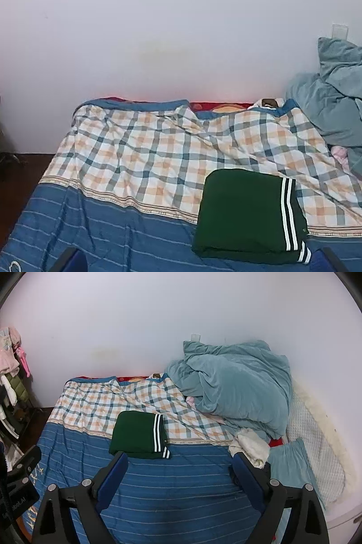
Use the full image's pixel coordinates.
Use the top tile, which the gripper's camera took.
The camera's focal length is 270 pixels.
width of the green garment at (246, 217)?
Approx. 13.0 inches
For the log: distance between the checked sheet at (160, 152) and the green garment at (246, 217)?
Approx. 16.9 inches
